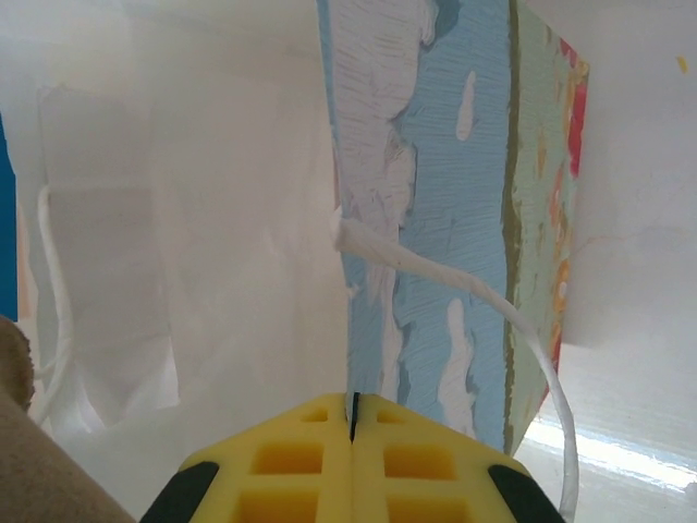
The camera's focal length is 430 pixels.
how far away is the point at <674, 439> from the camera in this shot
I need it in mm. 294 mm.
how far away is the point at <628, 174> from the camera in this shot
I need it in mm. 302 mm.
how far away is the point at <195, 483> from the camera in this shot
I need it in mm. 58 mm.
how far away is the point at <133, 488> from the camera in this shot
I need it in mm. 439 mm.
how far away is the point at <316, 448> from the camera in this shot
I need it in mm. 70 mm.
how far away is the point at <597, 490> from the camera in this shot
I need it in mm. 323 mm.
